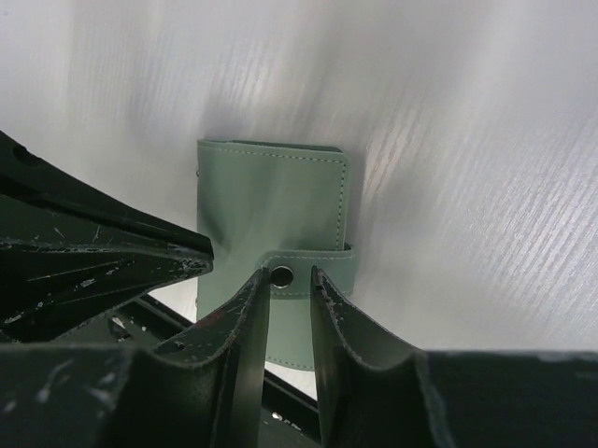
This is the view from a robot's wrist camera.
Point [149, 135] and point [346, 94] differ in depth, and the closer of them is point [346, 94].
The range from the camera to point [135, 275] is 15 cm.
By my estimate, point [407, 187] is 15 cm from the camera.
